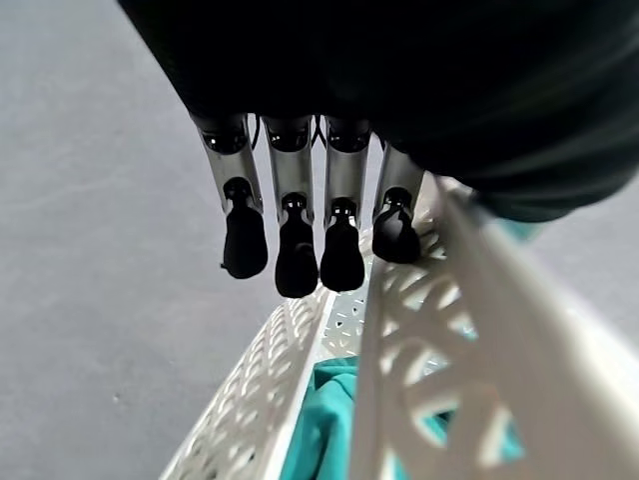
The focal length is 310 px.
- Tell me how far it is between the surface at (77, 296) and the surface at (300, 363). A rough figure will do. Answer in a sentence.
- The estimated distance from the surface at (300, 363) to the surface at (77, 296) is 19 inches.
- Is the surface at (43, 97) at a shallower depth than the surface at (512, 91)? Write 1 for yes and 0 for no.
- 0
- Please compute the straight-line distance between the surface at (295, 370) and the surface at (518, 165). A rough figure will do. Answer in a sentence.
- Measured point to point, the surface at (295, 370) and the surface at (518, 165) are 5 inches apart.
- Along the viewing direction, how far away is the surface at (295, 370)? A rough figure will do. Answer in a sentence.
- The estimated depth of the surface at (295, 370) from the camera is 6 inches.
